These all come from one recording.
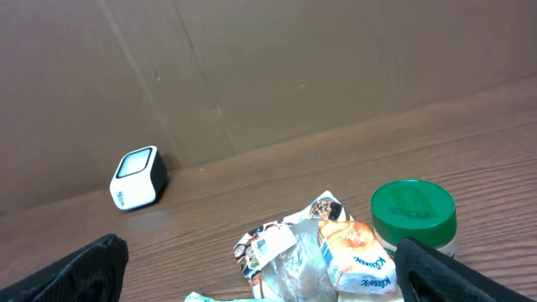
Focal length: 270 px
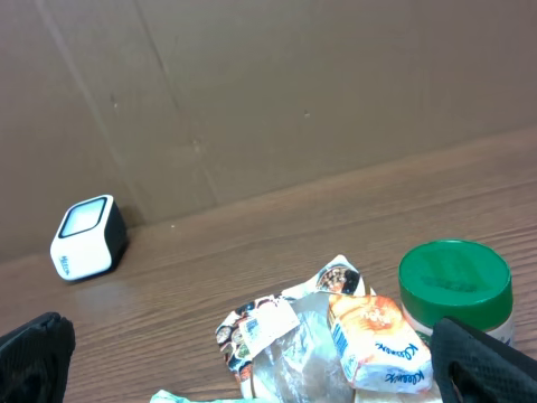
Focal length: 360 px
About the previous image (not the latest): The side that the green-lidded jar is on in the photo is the right.
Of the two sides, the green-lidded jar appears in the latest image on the right.
